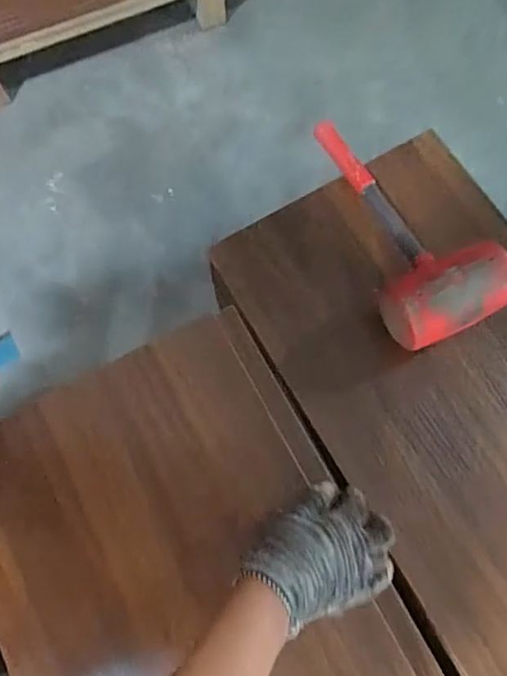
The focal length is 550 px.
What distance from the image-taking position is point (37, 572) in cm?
53.3

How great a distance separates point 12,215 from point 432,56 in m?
1.041

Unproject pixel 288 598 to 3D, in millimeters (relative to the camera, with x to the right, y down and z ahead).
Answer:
(26, 198, 419)

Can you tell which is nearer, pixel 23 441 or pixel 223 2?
pixel 23 441

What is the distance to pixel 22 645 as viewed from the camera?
0.504 meters

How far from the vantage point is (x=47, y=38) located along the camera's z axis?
113.4cm

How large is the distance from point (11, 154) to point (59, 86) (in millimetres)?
212

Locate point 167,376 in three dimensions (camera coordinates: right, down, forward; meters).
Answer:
(-0.090, 0.040, 0.573)

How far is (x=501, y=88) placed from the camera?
1.301 metres

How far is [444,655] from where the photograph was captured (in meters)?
0.542

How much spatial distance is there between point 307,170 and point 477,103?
45.4 cm

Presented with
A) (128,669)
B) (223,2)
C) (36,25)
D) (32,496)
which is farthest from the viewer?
(223,2)

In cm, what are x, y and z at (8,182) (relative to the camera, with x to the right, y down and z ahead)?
(-54.0, -34.3, 121.3)

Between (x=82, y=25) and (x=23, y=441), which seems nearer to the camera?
(x=23, y=441)

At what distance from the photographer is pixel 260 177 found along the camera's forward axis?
4.075ft

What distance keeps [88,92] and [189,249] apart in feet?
1.417

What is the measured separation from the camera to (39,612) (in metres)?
0.517

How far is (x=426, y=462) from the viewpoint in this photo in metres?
0.578

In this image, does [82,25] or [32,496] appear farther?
[82,25]

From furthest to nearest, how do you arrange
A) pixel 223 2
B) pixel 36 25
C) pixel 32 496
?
pixel 223 2 > pixel 36 25 > pixel 32 496

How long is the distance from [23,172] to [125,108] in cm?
27.6

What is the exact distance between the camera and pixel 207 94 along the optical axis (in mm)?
1270

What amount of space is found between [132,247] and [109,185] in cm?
14.2
